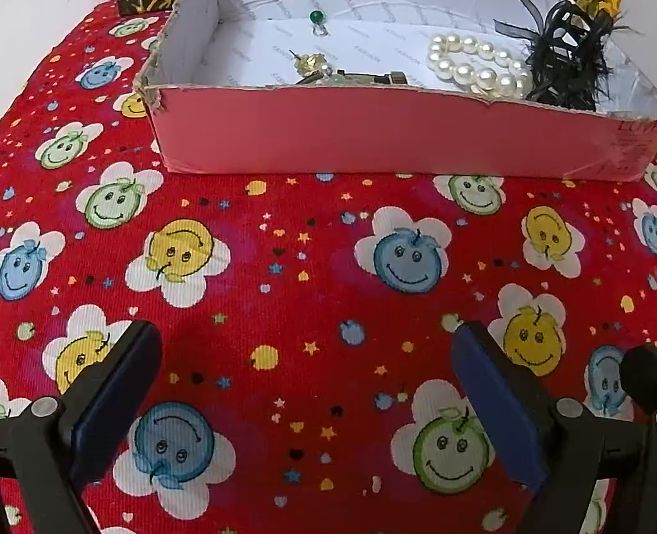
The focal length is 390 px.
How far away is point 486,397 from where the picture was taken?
93 millimetres

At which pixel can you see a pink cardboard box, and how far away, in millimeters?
(381, 137), 147 millimeters

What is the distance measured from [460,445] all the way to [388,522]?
3.5 centimetres

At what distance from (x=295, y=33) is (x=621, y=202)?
0.239 metres

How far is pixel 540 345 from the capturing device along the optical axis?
135mm

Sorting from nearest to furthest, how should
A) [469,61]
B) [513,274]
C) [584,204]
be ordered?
1. [513,274]
2. [584,204]
3. [469,61]

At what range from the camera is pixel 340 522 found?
0.101 m

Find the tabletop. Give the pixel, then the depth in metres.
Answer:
[318,270], 0.147 metres

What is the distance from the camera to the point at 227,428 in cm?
11.5

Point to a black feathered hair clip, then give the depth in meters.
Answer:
(568, 58), 0.179 meters

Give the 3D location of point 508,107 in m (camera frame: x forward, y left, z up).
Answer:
(0.131, -0.071, 0.060)

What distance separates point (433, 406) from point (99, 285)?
0.427 ft

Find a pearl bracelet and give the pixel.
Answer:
[479, 64]

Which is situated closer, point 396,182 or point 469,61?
point 396,182

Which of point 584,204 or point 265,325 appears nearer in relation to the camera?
point 265,325

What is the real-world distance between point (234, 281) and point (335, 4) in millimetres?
225

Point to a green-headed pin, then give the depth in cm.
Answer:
[316, 20], 24.0 cm

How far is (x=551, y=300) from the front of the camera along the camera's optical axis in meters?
0.145

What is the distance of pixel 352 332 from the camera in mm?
136

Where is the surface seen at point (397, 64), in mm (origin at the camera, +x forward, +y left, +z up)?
(218, -45, 125)

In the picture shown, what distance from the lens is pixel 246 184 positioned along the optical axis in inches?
6.43

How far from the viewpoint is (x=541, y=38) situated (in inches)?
7.22
